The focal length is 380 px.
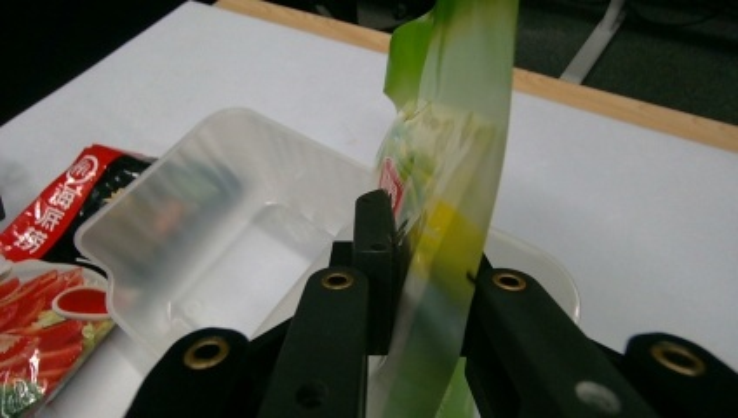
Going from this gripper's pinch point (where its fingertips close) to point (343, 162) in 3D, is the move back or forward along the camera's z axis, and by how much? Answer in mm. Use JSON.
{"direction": "forward", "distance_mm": 96}

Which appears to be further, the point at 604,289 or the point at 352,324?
the point at 604,289

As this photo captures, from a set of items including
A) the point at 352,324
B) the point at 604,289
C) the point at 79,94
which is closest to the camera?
the point at 352,324

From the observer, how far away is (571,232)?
26.6 cm

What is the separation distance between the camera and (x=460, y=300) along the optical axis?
0.246 feet

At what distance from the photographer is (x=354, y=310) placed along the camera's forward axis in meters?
0.07

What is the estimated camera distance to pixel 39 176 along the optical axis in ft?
1.22

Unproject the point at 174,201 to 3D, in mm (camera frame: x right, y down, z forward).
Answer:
(-128, -5, 249)

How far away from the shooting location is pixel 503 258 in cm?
17.7

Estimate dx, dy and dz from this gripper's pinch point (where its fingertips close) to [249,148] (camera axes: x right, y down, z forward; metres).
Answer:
(-0.092, -0.048, 0.152)

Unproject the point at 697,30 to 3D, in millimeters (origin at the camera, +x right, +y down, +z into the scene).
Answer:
(1165, -631, 1334)

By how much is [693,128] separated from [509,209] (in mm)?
190

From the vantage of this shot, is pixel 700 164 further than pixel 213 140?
Yes

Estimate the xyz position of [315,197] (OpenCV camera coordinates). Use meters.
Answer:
(-0.037, -0.008, 0.267)

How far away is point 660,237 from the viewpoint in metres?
0.26

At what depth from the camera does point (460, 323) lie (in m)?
0.07

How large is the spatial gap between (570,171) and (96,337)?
1.168ft

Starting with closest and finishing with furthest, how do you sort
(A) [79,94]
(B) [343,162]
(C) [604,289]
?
1. (B) [343,162]
2. (C) [604,289]
3. (A) [79,94]

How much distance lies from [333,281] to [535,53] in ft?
5.12

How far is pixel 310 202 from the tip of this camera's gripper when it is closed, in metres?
0.18

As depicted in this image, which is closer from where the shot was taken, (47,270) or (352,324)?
(352,324)

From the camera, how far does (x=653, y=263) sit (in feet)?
0.81

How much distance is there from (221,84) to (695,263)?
44.5 centimetres

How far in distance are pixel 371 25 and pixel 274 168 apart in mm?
1507

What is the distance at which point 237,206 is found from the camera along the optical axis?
307 millimetres

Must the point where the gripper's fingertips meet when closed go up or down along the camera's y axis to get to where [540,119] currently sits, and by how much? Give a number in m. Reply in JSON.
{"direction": "up", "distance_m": 0.084}

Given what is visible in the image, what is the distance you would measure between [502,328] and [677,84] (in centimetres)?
155.6
